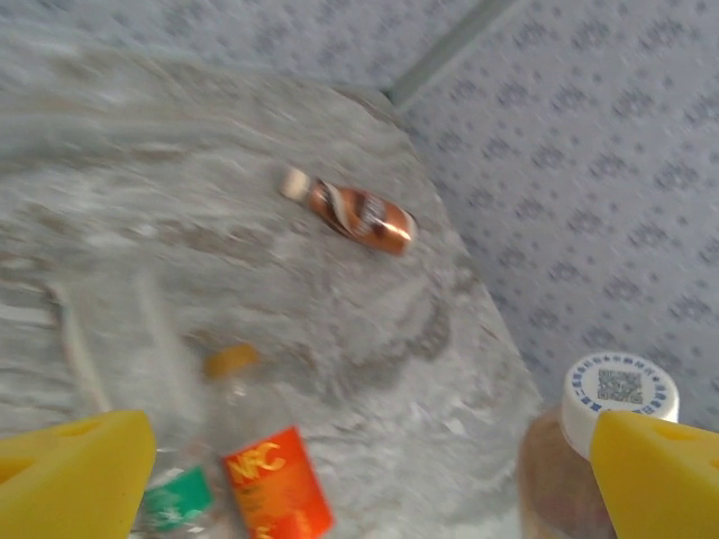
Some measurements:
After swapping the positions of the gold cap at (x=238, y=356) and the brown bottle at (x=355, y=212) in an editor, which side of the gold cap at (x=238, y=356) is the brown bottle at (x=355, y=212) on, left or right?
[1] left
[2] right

1

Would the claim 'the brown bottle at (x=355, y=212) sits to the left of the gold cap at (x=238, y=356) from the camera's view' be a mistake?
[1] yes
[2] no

1

